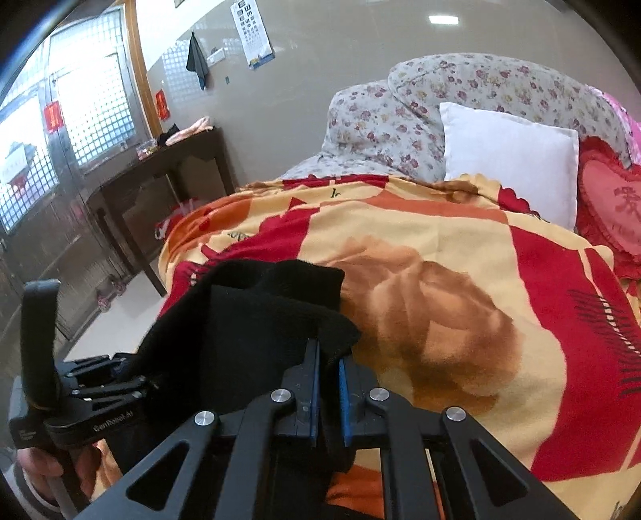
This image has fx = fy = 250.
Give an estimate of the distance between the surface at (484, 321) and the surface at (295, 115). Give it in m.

1.275 m

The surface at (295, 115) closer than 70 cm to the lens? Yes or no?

no

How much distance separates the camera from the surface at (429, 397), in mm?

146 mm

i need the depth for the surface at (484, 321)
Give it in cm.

14.8 cm

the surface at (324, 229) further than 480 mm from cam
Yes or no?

no

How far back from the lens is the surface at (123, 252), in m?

1.555 m

